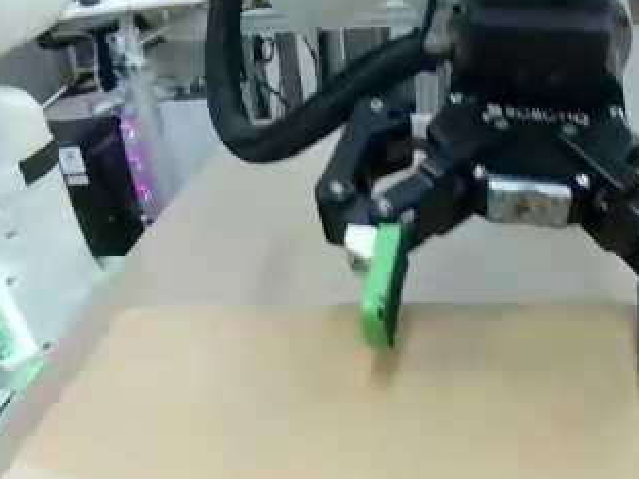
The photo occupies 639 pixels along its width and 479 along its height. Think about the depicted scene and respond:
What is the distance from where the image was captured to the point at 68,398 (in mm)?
255

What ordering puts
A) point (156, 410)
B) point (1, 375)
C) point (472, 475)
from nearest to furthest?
point (472, 475), point (156, 410), point (1, 375)

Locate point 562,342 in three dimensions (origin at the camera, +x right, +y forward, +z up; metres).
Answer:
(0.086, 0.250, -0.036)

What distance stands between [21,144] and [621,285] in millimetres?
501

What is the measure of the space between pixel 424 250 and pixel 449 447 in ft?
1.036

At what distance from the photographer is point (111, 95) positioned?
2.440 m

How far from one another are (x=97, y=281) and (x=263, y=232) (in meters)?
0.244

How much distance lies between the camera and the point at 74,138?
2.065 meters

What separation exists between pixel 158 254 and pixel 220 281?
7.5 cm

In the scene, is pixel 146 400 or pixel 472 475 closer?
pixel 472 475

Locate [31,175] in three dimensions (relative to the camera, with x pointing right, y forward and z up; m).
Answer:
(-0.258, 0.630, 0.062)

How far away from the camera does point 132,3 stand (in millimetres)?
2056

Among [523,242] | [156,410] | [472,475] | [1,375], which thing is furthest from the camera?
[1,375]

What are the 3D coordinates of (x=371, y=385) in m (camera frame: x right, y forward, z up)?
(0.017, 0.243, -0.049)

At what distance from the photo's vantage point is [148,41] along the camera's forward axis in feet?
7.559

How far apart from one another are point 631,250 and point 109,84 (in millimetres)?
3005

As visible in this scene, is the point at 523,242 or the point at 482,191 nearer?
the point at 482,191

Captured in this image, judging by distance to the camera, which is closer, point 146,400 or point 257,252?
point 146,400

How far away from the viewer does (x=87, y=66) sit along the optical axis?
4302 millimetres

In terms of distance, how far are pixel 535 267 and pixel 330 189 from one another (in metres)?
0.270

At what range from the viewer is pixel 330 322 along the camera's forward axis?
0.280 m

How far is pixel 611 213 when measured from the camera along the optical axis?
25.0 centimetres

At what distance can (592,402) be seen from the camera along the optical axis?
0.221 meters
